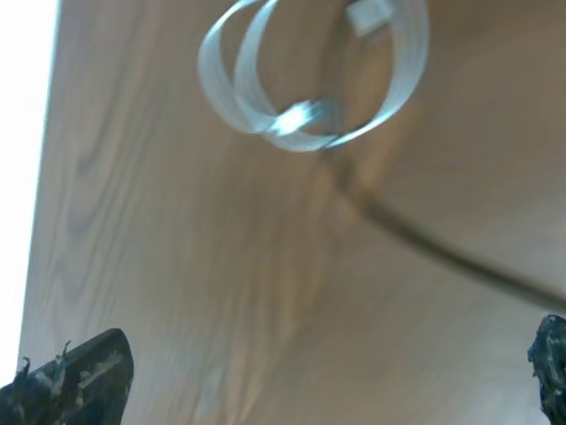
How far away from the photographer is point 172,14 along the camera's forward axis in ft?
1.05

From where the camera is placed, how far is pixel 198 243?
36.1 centimetres

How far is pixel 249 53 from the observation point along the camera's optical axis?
28.8 cm

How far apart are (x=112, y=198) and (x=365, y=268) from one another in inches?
10.79

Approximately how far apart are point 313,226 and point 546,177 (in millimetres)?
150

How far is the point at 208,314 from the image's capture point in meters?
0.38

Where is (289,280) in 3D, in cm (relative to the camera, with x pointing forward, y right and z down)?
(31.4, 0.5, 5.3)

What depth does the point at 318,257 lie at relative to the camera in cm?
29.3

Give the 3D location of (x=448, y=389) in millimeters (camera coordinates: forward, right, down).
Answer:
(258, 111, 119)

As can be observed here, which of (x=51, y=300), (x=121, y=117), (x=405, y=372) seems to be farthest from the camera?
(x=51, y=300)

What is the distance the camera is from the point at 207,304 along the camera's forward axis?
0.37 m

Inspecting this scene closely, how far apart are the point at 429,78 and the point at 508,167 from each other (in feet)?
0.22

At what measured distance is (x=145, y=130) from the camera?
0.37 meters

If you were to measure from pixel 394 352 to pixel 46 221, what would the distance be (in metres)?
0.43

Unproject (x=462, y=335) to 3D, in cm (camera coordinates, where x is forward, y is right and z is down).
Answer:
(24.5, 11.4, 7.8)

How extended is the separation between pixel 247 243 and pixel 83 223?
0.23 metres

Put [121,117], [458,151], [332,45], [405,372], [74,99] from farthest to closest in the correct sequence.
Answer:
[74,99] > [121,117] > [405,372] > [332,45] > [458,151]

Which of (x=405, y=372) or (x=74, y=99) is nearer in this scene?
(x=405, y=372)

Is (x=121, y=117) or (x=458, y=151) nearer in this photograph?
(x=458, y=151)

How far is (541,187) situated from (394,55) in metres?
0.11

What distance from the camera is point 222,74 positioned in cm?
30.6

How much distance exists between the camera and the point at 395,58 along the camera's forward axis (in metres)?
0.23

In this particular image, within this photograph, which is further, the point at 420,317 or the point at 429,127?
the point at 420,317
